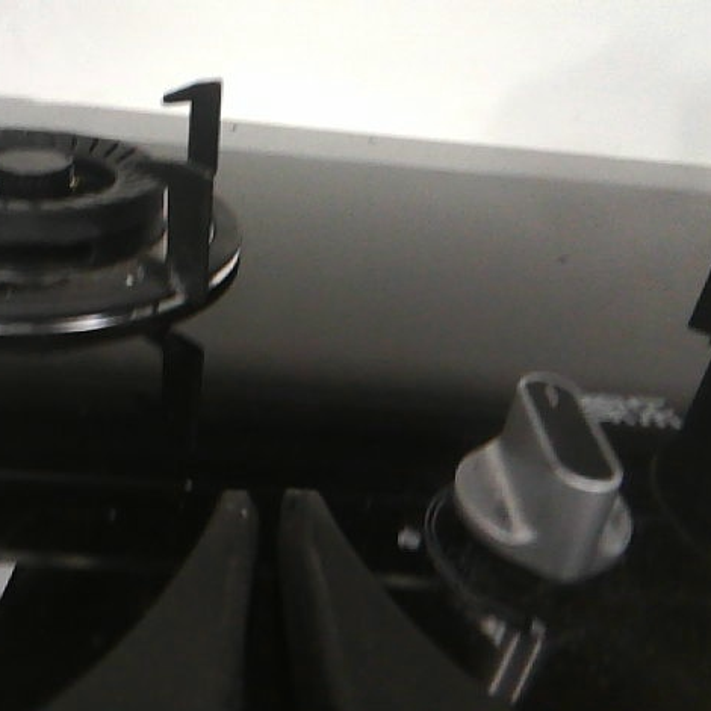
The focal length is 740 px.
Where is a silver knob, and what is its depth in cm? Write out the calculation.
Position in the image: (546, 481)
Edge pixels: (504, 559), (600, 427)
Apparent span = √((600 − 504)² + (559 − 427)²) = 163 px
Physical span ≈ 3.9 cm
Distance = focal length × physical span / apparent span = 740 × 3.9 / 163 = 17.7 cm
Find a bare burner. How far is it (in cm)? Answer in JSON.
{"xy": [21, 212], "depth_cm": 28.3}
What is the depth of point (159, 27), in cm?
54.4
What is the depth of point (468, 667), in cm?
16.5
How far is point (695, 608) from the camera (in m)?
0.186
